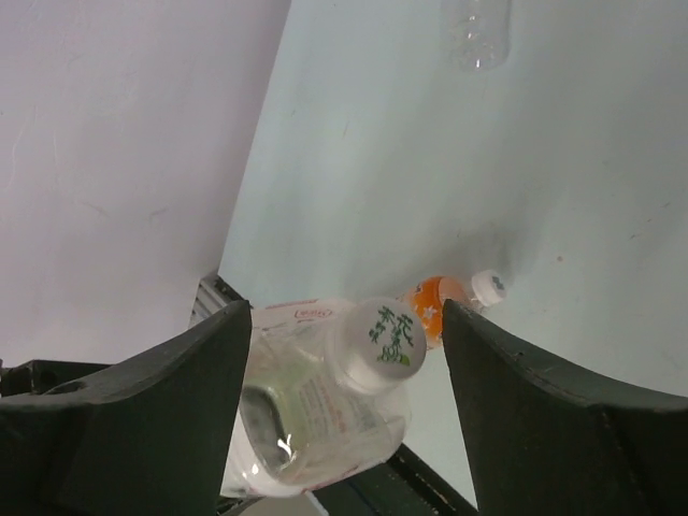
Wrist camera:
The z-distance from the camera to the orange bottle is 366 millimeters.
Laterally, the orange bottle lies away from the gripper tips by 121 millimeters to the right.
